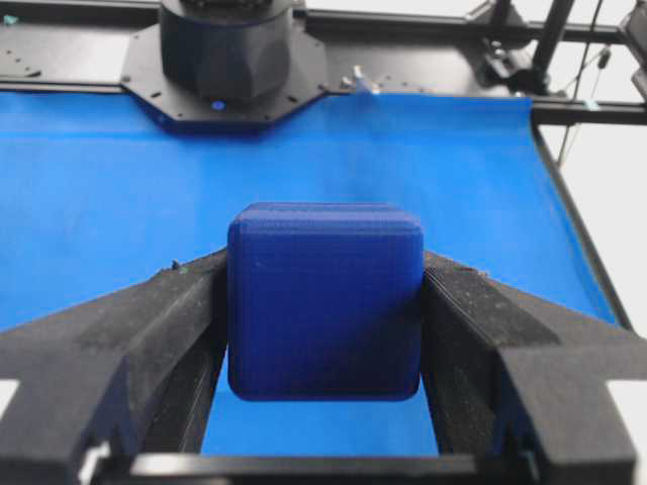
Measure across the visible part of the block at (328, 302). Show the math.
Real size ≈ 4.1 cm
Endpoints: (226, 302), (419, 302)
Size in the image = 419 − 226 = 193 px
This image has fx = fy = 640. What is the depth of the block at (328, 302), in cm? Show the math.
Depth = focal length × real size ÷ size in the image = 640 × 4.1 ÷ 193 = 13.6 cm
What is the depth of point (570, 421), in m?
0.087
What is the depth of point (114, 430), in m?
0.094
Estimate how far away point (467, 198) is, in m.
0.575
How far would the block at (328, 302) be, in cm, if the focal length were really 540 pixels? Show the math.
Depth = focal length × real size ÷ size in the image = 540 × 4.1 ÷ 193 = 11.5 cm
